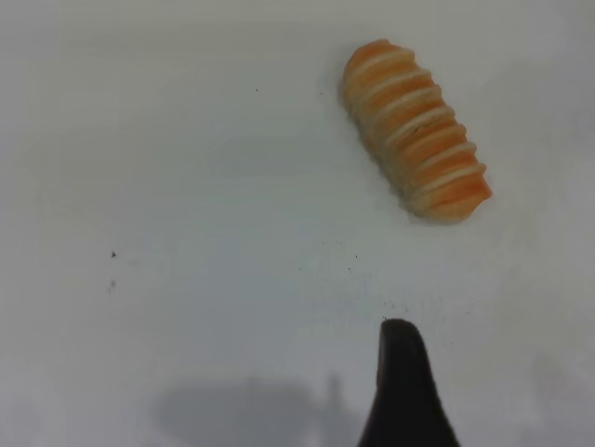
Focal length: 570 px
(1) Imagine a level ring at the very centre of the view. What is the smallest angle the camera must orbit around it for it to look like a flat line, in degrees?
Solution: 73 degrees.
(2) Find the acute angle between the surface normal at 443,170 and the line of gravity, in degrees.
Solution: 5 degrees.
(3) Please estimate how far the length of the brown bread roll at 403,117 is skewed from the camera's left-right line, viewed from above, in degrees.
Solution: 63 degrees.
